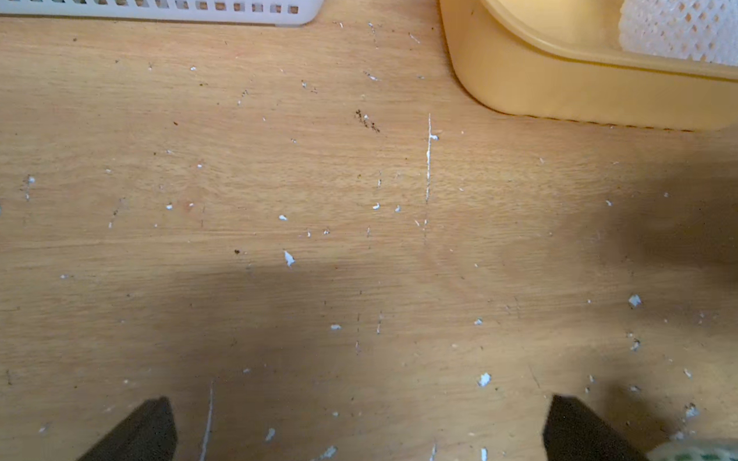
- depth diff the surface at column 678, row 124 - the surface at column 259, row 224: 0.074 m.
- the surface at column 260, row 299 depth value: 0.181 m.
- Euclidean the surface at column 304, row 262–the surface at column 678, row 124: 0.263 m.
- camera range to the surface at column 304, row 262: 0.192 m.
